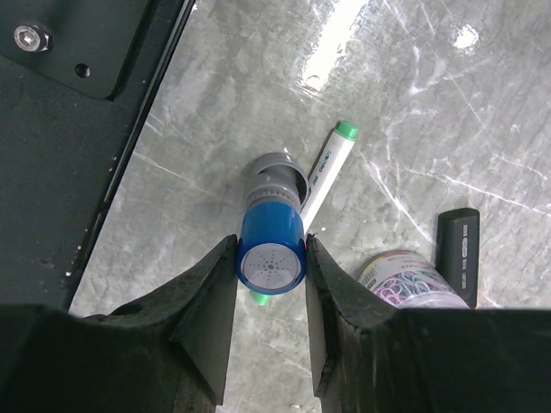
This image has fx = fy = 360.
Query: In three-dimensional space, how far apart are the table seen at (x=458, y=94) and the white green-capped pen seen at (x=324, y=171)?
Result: About 8.5 cm.
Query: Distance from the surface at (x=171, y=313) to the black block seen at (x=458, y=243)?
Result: They're about 20.1 cm apart.
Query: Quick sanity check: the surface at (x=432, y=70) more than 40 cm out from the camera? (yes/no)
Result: no
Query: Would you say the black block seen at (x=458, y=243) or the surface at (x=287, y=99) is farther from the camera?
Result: I think the black block seen at (x=458, y=243).
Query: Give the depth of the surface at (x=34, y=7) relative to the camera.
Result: The camera is 14.8 cm from the surface at (x=34, y=7).
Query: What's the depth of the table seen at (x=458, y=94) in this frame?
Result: It's roughly 19.2 cm from the lens.
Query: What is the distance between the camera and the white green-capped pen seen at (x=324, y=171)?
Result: 19.8 cm or so.
